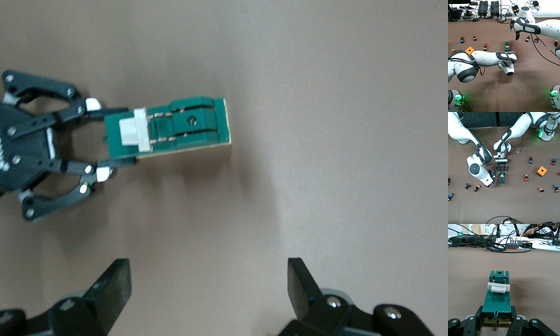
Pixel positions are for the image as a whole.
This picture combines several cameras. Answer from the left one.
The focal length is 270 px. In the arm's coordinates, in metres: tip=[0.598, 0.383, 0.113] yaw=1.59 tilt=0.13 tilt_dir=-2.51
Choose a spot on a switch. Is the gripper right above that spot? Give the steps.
Switch: pixel (179, 127)
Where the gripper would land: (224, 224)
Error right in the image ≈ -0.035 m
Error up in the image ≈ 0.097 m
Image right, in the arm's axes = (cos(yaw), sin(yaw)) = (cos(1.59), sin(1.59)) = (-0.019, 1.000)
Image up, in the arm's axes = (-sin(yaw), cos(yaw)) = (-1.000, -0.019)
Move = error right * image right + error up * image up = -0.035 * (-0.019, 1.000) + 0.097 * (-1.000, -0.019) = (-0.096, -0.037) m
New position = tip + move = (0.598, 0.383) + (-0.096, -0.037) = (0.502, 0.346) m
Distance to move = sqrt((-0.096)^2 + (-0.037)^2) = 0.103 m
Lined up (within 0.02 m)? 0.103 >= 0.02, so no
